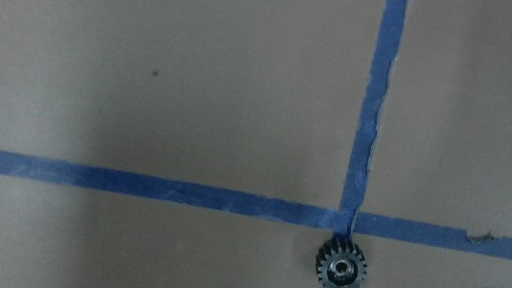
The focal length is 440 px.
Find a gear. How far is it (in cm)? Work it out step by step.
Location: (339, 259)
Endpoints: (317, 267), (366, 263)
Size in the image = √((366 - 317)² + (267 - 263)²) = 49 px
Actual size ≈ 2.1 cm
Distance from the camera = focal length × actual size / size in the image = 440 × 2.1 / 49 = 18.9 cm
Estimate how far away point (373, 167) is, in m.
0.20
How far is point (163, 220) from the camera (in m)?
0.19
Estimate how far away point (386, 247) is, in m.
0.20
